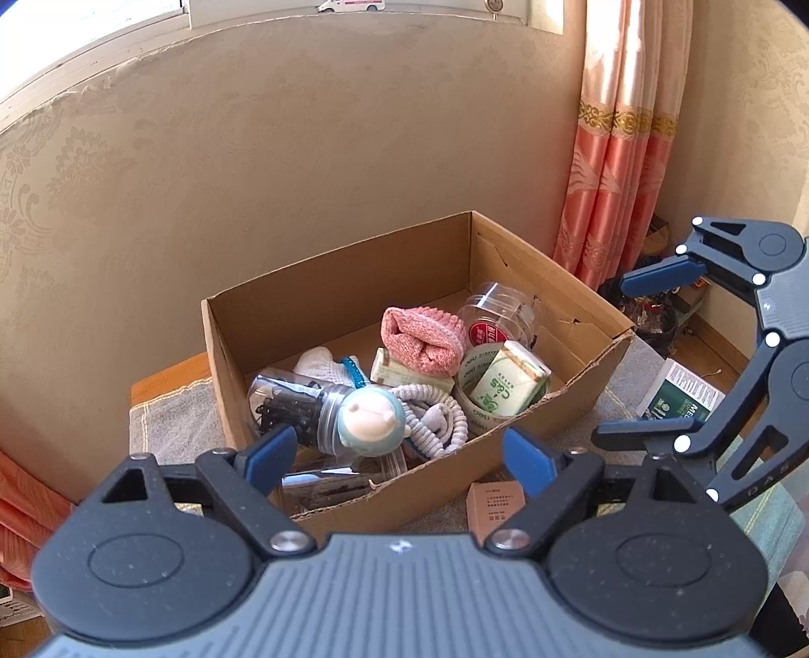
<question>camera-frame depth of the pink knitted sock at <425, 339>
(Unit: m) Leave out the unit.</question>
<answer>0.279</answer>
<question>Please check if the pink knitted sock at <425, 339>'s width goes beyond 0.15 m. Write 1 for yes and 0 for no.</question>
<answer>0</answer>
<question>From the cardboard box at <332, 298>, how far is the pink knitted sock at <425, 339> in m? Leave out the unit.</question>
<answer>0.129</answer>
